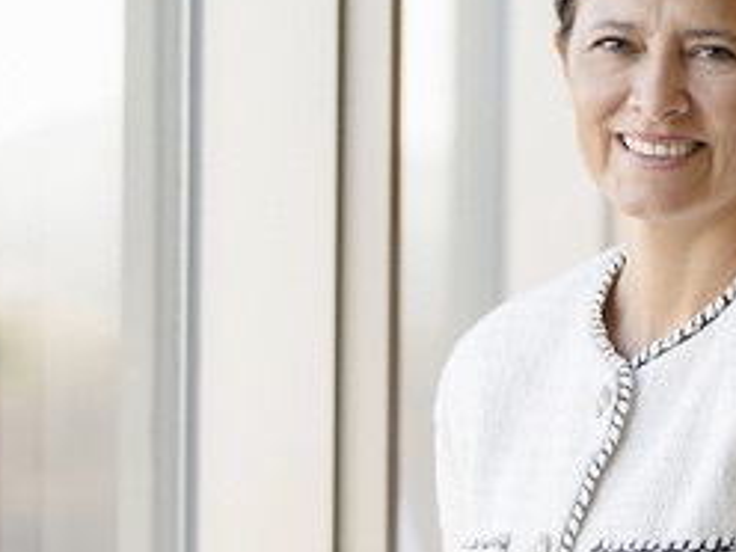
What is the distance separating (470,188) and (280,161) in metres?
1.02

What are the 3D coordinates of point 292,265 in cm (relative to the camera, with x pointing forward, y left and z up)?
(283, 10, 1)

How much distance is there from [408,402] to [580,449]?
6.53ft

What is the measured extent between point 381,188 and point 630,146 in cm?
137

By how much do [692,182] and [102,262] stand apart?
1374mm

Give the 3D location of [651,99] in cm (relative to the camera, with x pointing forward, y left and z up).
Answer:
(142, -19, 12)

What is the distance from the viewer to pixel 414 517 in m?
3.48

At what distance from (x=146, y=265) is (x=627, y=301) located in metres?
1.35

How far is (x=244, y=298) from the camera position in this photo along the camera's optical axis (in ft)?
9.35

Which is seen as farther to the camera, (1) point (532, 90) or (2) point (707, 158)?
(1) point (532, 90)

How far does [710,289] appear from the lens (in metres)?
1.47

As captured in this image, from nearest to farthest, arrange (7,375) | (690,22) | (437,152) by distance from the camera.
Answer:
(690,22), (7,375), (437,152)

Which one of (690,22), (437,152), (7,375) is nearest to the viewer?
(690,22)

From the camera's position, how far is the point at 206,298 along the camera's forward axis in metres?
2.86

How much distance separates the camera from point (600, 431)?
146 centimetres

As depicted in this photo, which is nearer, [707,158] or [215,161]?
[707,158]

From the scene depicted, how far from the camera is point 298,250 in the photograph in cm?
283

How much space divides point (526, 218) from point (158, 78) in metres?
1.20

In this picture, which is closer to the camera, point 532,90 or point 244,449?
point 244,449

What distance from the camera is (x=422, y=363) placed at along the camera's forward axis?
3540 millimetres

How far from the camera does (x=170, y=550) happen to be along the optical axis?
2.86 metres

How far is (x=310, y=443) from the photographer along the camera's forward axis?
9.33 ft

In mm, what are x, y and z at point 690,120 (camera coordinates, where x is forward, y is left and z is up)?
(1426, -213, 103)
